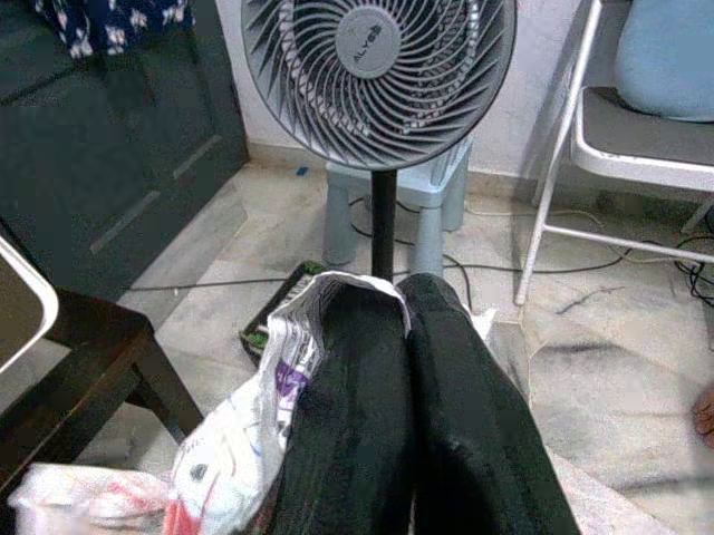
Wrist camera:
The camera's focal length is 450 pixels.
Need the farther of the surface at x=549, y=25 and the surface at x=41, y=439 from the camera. the surface at x=549, y=25
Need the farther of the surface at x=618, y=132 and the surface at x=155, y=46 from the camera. the surface at x=155, y=46
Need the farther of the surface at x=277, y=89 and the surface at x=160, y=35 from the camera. the surface at x=160, y=35
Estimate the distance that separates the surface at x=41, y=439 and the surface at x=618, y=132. 95.9 centimetres
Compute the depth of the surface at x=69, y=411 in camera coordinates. 43.5 centimetres
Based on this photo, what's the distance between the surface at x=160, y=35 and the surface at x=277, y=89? 80.4 centimetres
